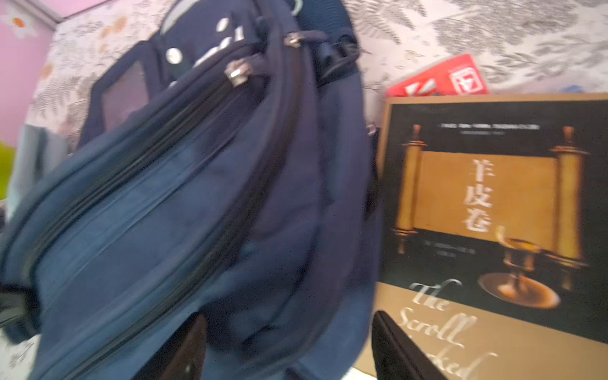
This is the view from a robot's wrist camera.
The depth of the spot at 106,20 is 0.469 metres.
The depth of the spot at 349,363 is 0.170 metres.
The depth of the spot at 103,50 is 0.445 metres.
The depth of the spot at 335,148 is 0.169 metres.
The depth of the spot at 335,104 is 0.185 metres.
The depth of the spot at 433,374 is 0.066 metres.
